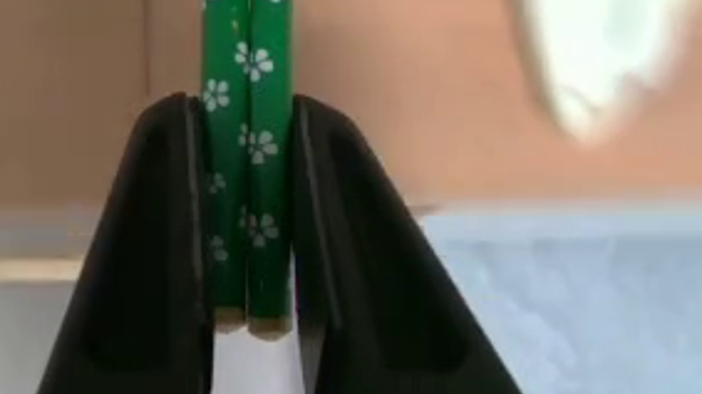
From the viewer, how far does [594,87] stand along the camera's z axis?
0.745 feet

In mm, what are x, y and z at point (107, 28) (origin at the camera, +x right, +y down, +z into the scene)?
(-62, -43, 198)

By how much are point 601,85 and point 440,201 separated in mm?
53

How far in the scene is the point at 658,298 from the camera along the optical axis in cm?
106.0

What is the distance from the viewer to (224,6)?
0.134 m

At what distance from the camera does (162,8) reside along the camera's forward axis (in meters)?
0.202

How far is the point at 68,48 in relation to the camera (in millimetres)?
195

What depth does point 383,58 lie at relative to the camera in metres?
0.216

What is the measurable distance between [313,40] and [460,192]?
5.4cm

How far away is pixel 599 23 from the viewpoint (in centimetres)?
22.8

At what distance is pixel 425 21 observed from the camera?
220 mm

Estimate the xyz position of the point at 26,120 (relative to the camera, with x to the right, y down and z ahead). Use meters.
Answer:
(-0.080, -0.019, 0.191)

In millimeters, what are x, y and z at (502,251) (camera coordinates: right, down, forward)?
(171, 62, 1023)

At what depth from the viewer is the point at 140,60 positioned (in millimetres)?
199
